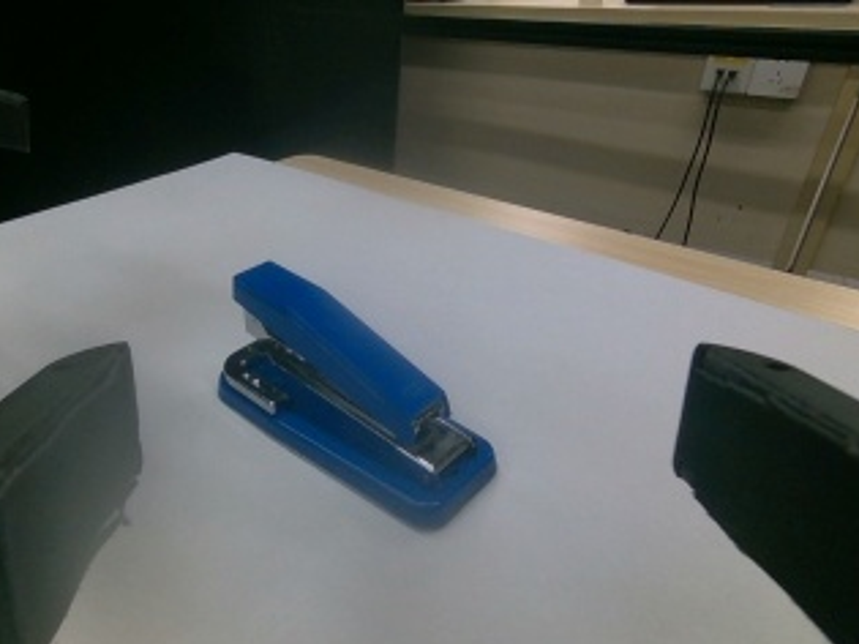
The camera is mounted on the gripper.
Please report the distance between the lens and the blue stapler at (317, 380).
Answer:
approximately 25.8 centimetres
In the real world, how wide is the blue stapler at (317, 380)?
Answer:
approximately 5.8 centimetres
